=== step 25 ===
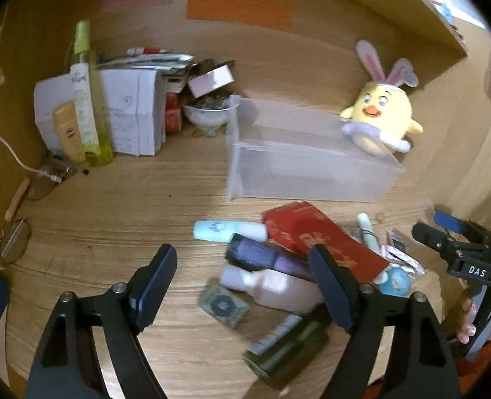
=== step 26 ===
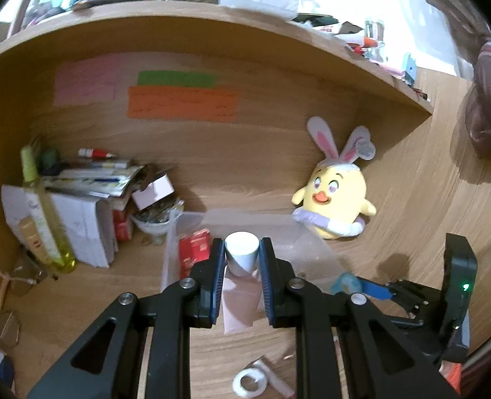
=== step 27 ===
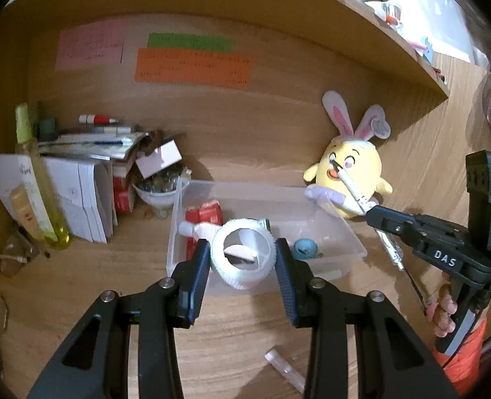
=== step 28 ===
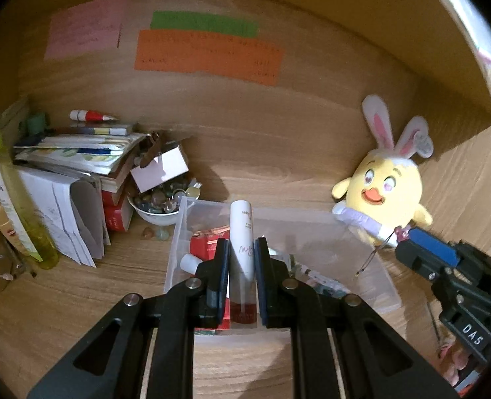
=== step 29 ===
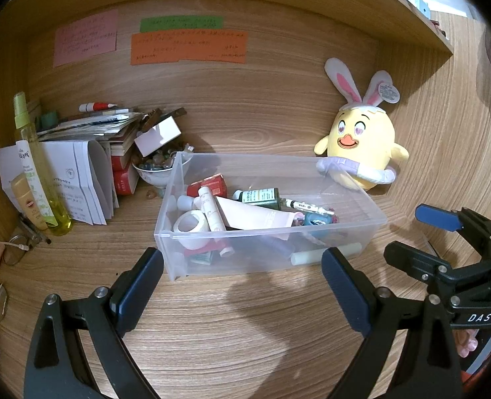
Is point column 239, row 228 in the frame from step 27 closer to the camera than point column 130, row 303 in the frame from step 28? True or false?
False

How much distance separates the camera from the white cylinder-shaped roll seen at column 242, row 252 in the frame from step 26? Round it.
11 centimetres

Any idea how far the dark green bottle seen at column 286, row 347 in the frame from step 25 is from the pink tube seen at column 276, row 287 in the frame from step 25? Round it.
6 centimetres

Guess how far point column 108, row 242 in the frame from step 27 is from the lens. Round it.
26 centimetres

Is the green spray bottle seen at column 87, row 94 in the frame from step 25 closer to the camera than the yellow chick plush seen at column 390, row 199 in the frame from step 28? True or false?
True

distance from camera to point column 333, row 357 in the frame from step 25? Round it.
13 centimetres

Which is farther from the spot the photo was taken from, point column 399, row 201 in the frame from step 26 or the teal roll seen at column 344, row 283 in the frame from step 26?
Point column 399, row 201 in the frame from step 26

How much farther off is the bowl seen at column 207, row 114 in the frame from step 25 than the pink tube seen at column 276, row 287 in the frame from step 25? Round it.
15 centimetres

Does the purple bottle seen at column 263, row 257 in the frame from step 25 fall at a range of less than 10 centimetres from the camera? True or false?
False

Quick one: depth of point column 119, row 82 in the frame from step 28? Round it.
21 centimetres

